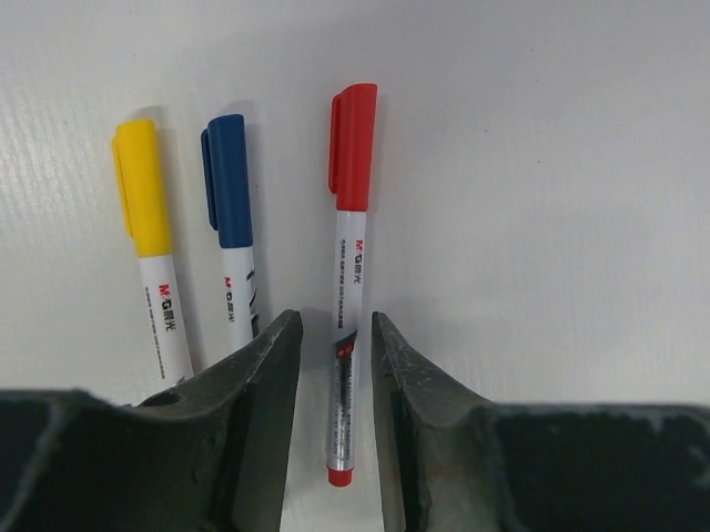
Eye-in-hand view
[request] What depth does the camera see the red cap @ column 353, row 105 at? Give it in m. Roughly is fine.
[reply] about 0.14 meters
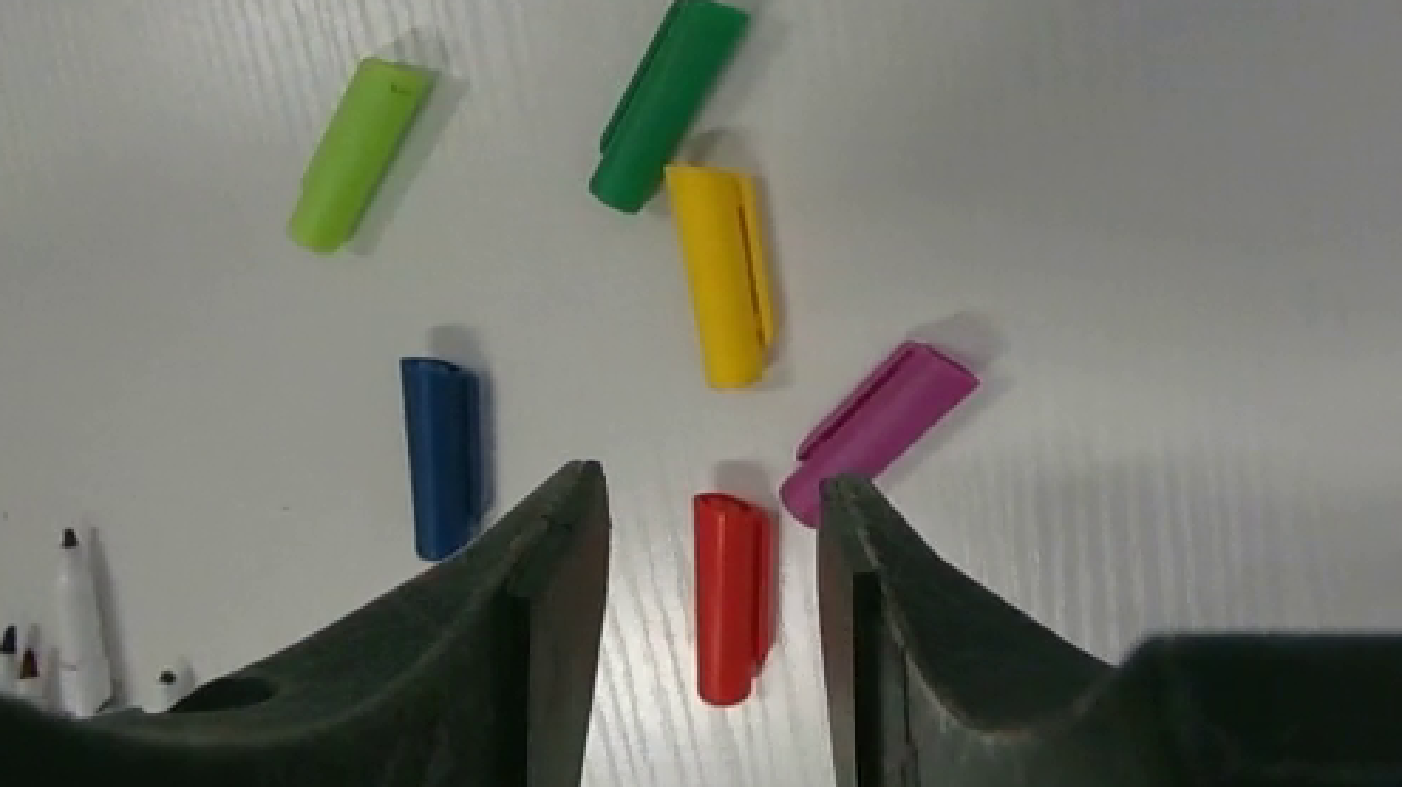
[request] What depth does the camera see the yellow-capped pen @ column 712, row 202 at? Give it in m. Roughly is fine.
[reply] about 0.20 meters
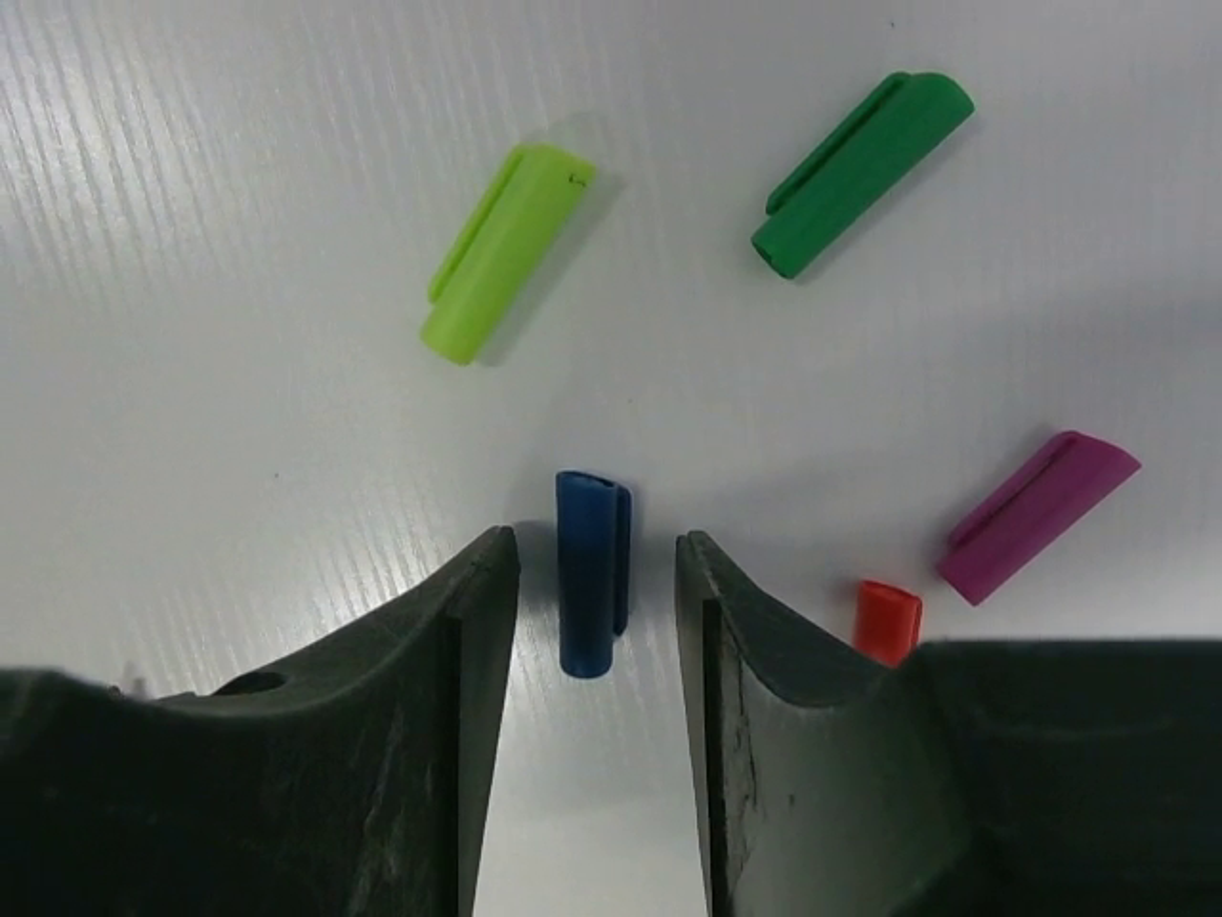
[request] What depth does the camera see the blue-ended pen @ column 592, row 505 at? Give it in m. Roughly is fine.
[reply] about 0.14 meters
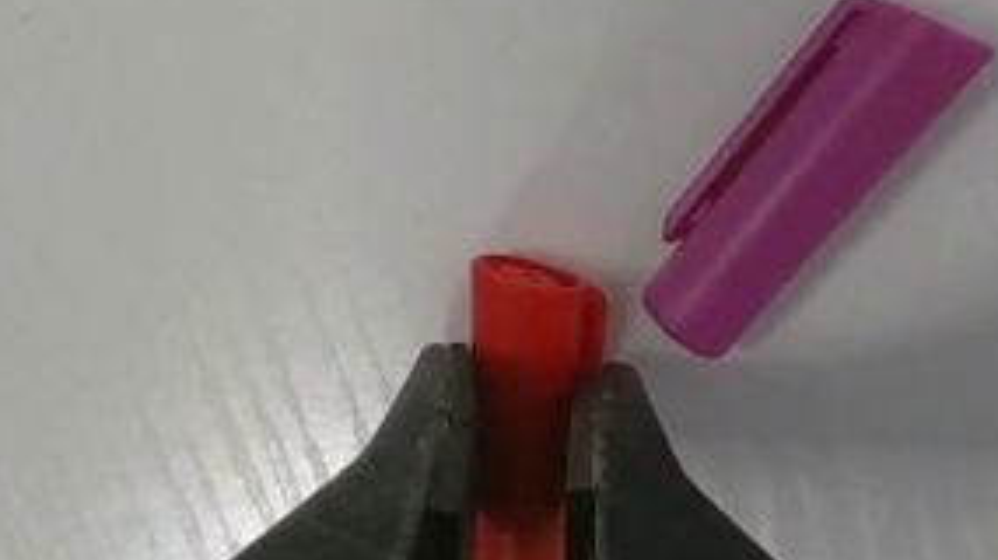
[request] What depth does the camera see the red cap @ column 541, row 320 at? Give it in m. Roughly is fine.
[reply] about 0.14 meters
